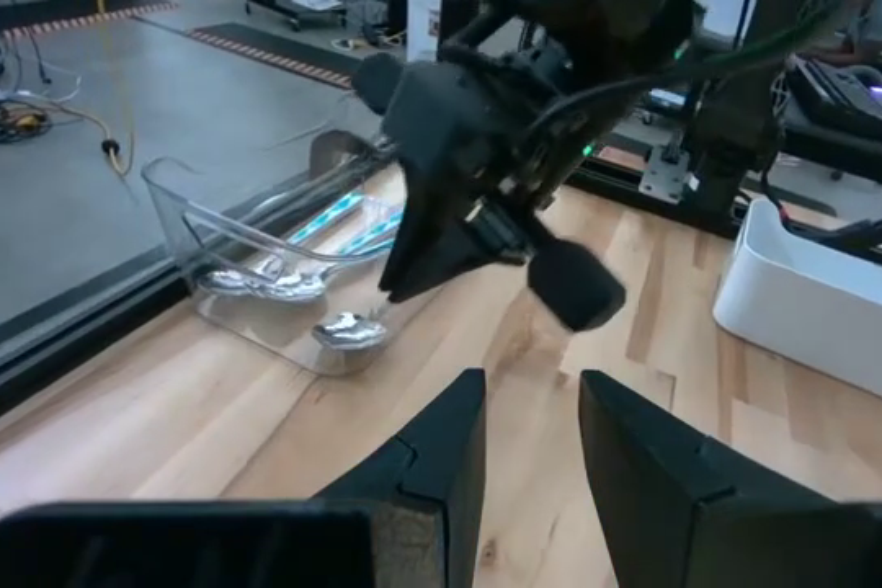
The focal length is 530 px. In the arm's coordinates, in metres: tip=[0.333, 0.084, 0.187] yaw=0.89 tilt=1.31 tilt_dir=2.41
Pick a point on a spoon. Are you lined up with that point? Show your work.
Spoon: pixel (226, 283)
Going straight down, the gripper lands: below the image
Gap right in the image: about -0.176 m
Gap up in the image: about 0.244 m
Image right, in the arm's axes = (cos(yaw), sin(yaw)) = (cos(0.89), sin(0.89)) = (0.629, 0.777)
Image up, in the arm's axes = (-sin(yaw), cos(yaw)) = (-0.777, 0.629)
Move = gap right * image right + gap up * image up = -0.176 * (0.629, 0.777) + 0.244 * (-0.777, 0.629) = (-0.300, 0.017) m
Goal = tip + move = (0.333, 0.084) + (-0.300, 0.017) = (0.033, 0.101) m
Distance to move = sqrt((-0.300)^2 + 0.017^2) = 0.300 m
Lined up (within 0.02 m)? 0.300 >= 0.02, so no
